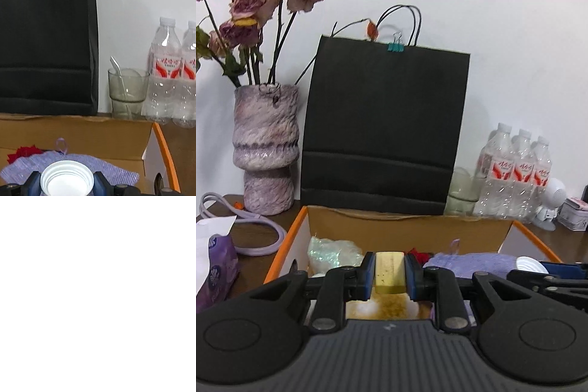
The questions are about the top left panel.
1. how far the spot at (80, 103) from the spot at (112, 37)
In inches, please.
about 6.7 in
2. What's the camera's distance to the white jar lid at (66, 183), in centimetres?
about 12.7 cm
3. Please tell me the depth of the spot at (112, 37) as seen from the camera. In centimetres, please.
about 44.2 cm
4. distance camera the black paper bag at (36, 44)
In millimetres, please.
about 353 mm
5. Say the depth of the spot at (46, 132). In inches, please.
about 12.2 in
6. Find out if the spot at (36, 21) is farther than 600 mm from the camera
no
